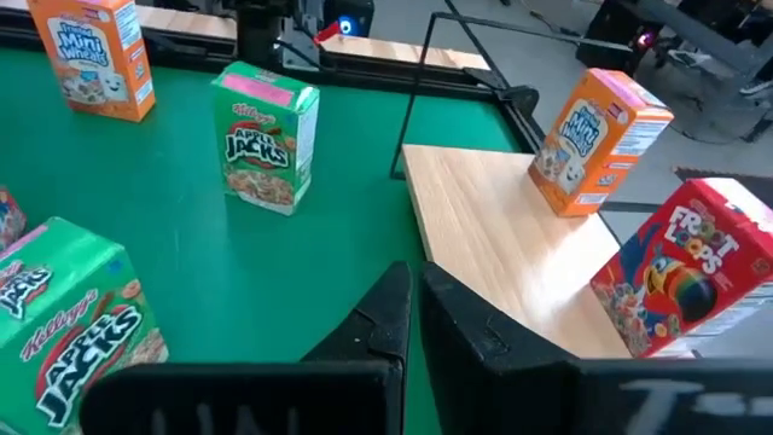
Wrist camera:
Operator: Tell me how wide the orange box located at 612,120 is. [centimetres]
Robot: 7.8
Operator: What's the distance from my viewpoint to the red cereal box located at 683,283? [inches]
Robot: 10.1
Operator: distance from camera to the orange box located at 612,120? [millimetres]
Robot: 322
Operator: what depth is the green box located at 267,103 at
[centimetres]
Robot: 29.1
